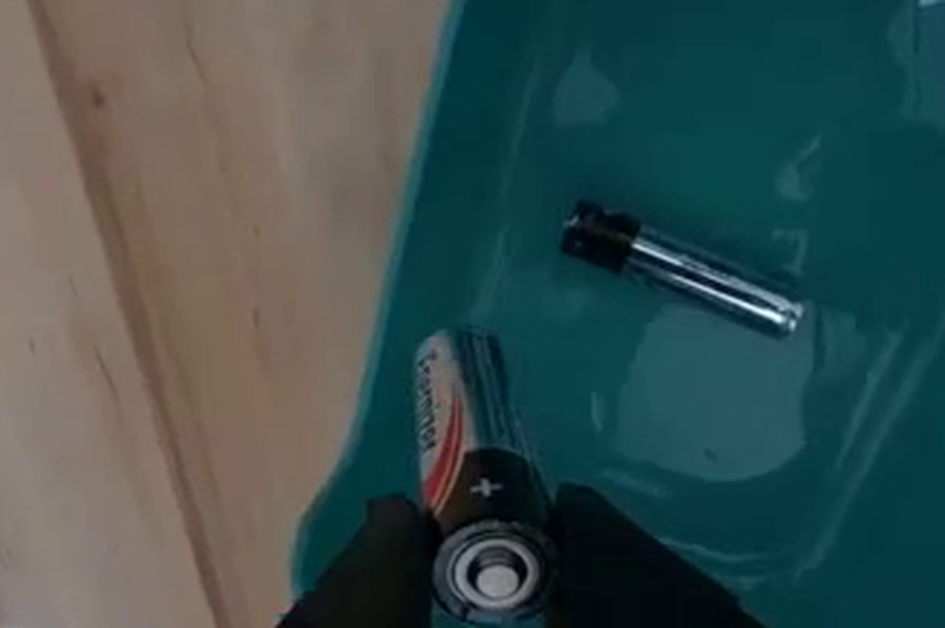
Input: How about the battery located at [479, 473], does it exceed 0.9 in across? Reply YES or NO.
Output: NO
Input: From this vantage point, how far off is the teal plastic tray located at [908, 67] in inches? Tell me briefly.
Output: Measured from the camera, the teal plastic tray located at [908, 67] is 5.9 in away.
